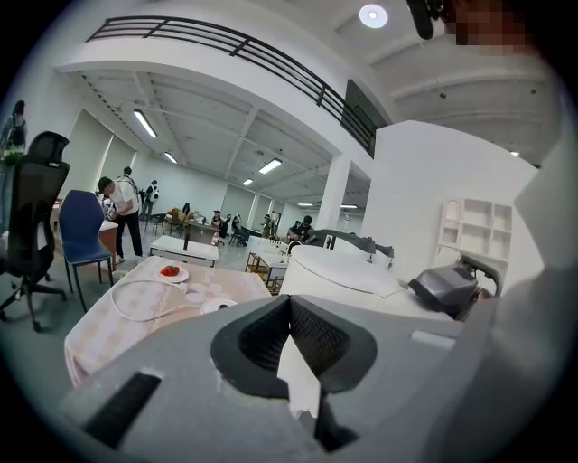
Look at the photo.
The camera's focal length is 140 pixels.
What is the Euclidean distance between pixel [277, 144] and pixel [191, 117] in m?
distance from pixel [277, 144] to pixel [191, 117] is roughly 1.85 metres
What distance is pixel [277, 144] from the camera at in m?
The distance from the camera to pixel [277, 144] is 2.66 metres.
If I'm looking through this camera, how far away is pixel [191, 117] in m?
Relative to the camera, pixel [191, 117] sits at a depth of 1.79 metres.
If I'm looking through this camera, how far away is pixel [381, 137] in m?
The estimated depth of pixel [381, 137] from the camera is 2.38 metres.
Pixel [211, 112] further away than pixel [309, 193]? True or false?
False
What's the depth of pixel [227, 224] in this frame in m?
The distance from the camera to pixel [227, 224] comes out to 4.46 metres.
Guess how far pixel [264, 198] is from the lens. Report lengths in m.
Measured from the camera, pixel [264, 198] is 5.24 metres away.
